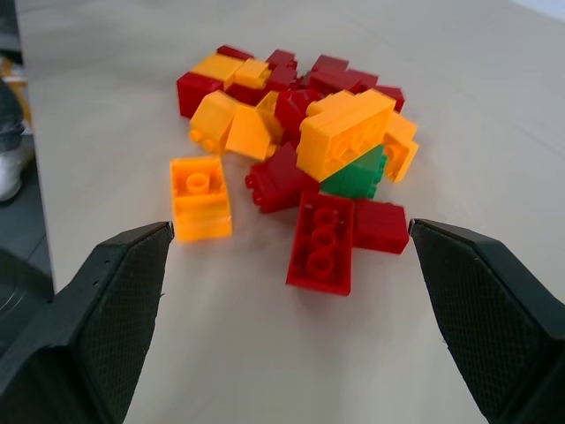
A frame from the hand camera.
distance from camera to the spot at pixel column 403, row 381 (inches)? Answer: 6.3 in
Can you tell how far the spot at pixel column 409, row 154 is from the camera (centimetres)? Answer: 22.2 cm
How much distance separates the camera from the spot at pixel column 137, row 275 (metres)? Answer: 0.076 m
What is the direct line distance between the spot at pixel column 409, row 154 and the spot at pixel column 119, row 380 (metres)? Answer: 0.205 m
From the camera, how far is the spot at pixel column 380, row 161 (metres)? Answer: 0.197 m
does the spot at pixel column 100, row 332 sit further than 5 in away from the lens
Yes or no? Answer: No
